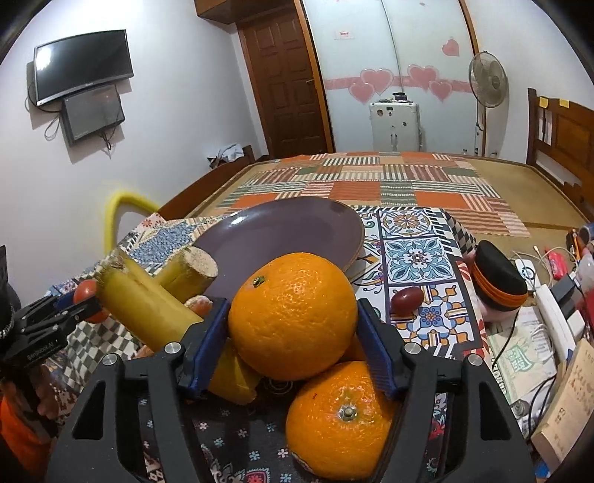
farthest of the point at x=336, y=359 and the point at x=457, y=234 = point at x=457, y=234
the point at x=308, y=136 vs the point at x=268, y=231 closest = point at x=268, y=231
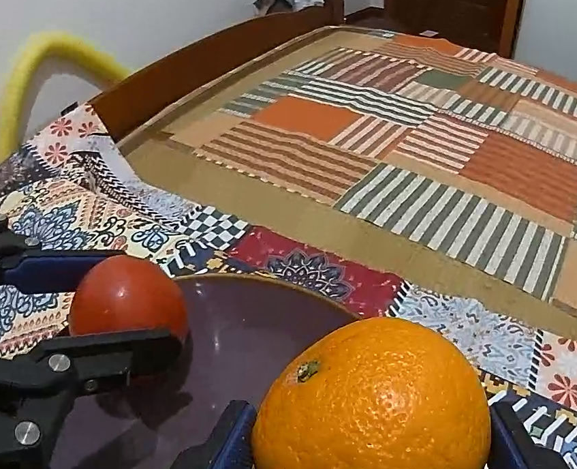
farthest of the point at x=498, y=390 and the point at x=45, y=213 = point at x=45, y=213
the point at x=123, y=12 vs the point at x=481, y=5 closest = point at x=123, y=12
